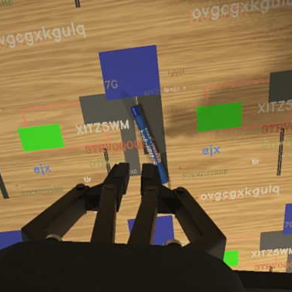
> Please report the distance between the lens and the spot at x=17, y=9. Use cm. Digits only.
17.5
> Is the spot at x=277, y=200 at a shallower depth than the spot at x=98, y=103?
no
> Tell me the distance from the viewpoint to the pencil at pixel x=148, y=142. Use cm. Digits only.
20.4
> Quick one: the spot at x=29, y=101 or the spot at x=175, y=236, which is farther out from the camera?
spot at x=175, y=236
> Based on this photo, what's the distance between the pencil at pixel x=148, y=142 and the spot at x=277, y=200? Use cm. Digits only.
15.4
